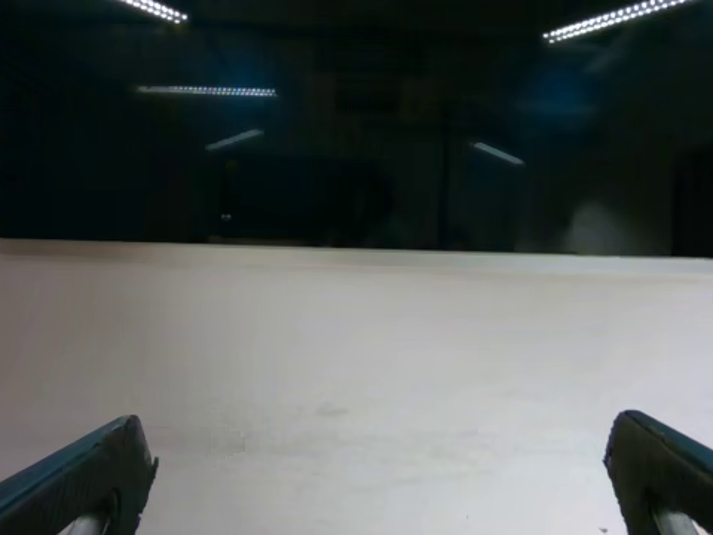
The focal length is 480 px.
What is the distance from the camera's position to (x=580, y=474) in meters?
0.63

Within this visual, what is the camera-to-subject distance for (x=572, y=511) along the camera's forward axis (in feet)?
2.06

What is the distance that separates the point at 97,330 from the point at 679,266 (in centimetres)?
80.0

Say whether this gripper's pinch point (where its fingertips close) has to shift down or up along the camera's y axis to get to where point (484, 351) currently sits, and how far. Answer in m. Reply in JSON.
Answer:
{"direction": "down", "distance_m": 0.079}

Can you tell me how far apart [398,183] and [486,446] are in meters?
0.38

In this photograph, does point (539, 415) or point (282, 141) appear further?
point (282, 141)

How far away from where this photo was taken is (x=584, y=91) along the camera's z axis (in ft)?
2.21

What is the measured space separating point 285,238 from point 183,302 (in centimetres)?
16.1

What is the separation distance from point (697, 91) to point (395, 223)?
483 mm

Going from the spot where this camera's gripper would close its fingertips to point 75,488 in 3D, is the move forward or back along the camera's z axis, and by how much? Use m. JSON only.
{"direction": "back", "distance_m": 0.020}

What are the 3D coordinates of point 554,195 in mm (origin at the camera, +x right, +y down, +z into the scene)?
(282, -102, 669)

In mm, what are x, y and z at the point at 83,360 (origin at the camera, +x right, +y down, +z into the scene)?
(-362, 124, 660)

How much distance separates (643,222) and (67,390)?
825 mm

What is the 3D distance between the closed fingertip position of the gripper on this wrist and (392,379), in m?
0.56

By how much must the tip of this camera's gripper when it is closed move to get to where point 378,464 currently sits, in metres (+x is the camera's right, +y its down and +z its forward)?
(0.025, 0.229, 0.546)

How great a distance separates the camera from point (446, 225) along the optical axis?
673mm

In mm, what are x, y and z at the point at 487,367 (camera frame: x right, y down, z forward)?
(178, 135, 641)

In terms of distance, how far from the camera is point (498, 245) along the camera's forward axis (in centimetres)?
66.8

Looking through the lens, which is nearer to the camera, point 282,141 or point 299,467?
point 299,467

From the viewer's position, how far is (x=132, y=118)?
2.287 feet

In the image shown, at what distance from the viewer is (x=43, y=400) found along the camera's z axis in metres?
0.66

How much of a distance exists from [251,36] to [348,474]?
62.3cm

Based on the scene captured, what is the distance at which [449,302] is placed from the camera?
646 millimetres

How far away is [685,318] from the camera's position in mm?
634

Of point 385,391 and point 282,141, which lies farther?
point 282,141
